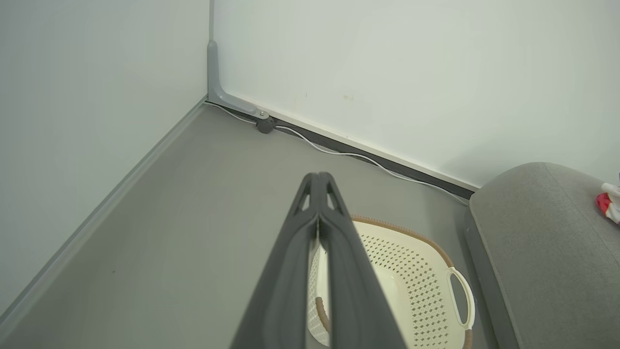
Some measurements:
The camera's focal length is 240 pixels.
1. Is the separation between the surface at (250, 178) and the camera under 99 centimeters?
yes
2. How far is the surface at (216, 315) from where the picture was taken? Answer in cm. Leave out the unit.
39.4
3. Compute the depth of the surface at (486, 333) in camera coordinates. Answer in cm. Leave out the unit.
50.1
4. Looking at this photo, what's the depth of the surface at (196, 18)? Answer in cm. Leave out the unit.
49.4
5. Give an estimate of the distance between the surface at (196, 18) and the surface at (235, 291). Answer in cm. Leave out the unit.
56.0
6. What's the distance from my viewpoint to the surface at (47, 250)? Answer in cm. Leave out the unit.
32.1
